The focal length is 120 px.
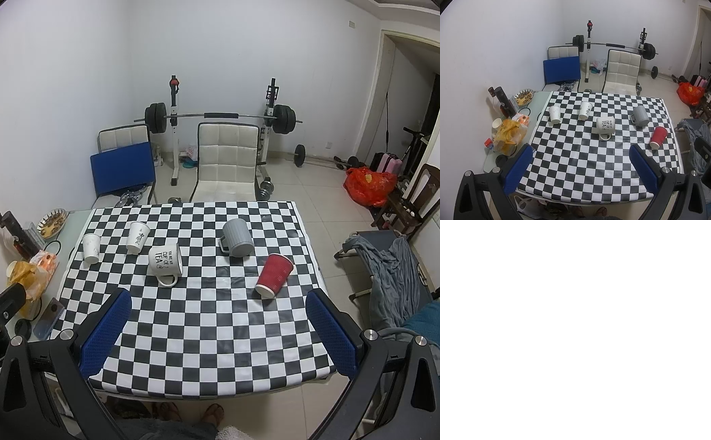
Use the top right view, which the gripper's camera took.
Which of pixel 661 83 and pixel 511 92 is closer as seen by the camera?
pixel 511 92

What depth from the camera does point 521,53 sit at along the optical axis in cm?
84.1

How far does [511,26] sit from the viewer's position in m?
0.615

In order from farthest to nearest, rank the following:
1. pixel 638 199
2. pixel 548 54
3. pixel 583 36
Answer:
1. pixel 583 36
2. pixel 548 54
3. pixel 638 199

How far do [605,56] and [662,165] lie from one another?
7.453 feet

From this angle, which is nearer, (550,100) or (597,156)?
(597,156)

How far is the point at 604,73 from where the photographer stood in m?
2.337

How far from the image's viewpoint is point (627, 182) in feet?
1.411

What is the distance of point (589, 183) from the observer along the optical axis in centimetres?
45.1

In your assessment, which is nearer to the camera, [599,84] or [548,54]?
[548,54]

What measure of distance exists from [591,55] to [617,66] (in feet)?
3.899

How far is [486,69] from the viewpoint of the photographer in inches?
20.24

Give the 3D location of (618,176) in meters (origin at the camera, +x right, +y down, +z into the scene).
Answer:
(0.197, 0.312, 0.456)

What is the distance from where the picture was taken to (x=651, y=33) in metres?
1.636

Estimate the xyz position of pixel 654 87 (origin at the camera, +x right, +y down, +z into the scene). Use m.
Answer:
(1.598, -0.468, 1.991)

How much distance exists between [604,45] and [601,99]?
179.0 cm

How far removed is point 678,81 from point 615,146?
2963mm

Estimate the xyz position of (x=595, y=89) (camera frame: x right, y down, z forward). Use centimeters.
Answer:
(34.1, -34.1, 196.7)

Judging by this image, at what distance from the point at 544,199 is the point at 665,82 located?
3.021 m

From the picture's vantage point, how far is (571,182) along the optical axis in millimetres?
459

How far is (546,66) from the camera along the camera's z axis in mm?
1345

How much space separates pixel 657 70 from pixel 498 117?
9.358 feet

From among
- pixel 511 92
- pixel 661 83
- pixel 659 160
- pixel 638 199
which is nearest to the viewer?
pixel 638 199
